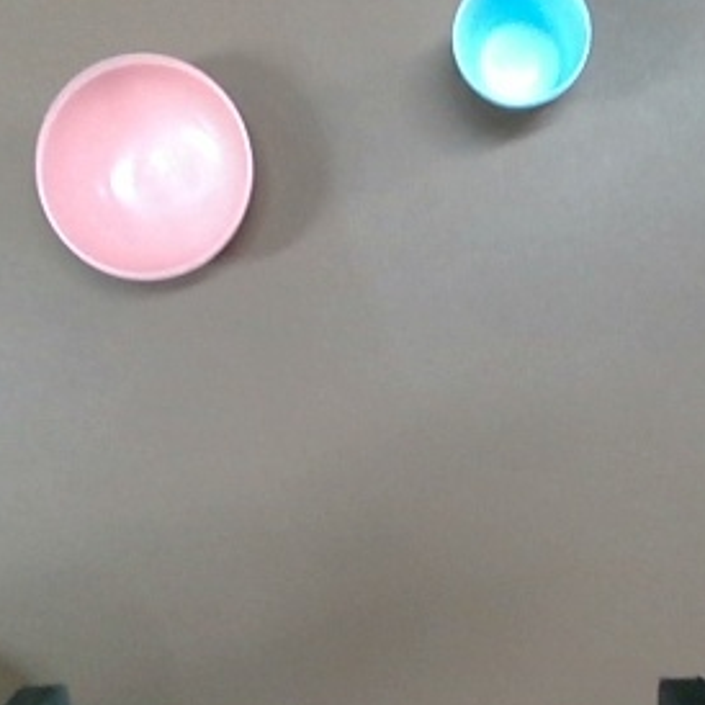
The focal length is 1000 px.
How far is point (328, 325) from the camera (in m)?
0.65
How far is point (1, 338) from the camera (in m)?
0.67
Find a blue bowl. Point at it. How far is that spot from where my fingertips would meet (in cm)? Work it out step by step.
Where the fingertips would meet: at (370, 693), depth ~ 16.4 cm
Blue bowl: at (523, 16), depth ~ 60.8 cm
Forward = object depth - fingertip depth = 60.8 - 16.4 = 44.4 cm
Right of the fingertips ~ 6.4 cm
Down from the fingertips ~ -25.2 cm
Straight-line distance = sqrt(forward**2 + right**2 + down**2) = sqrt(44.4**2 + 6.4**2 + (-25.2)**2) = 51.5 cm
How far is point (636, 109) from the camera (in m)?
0.62
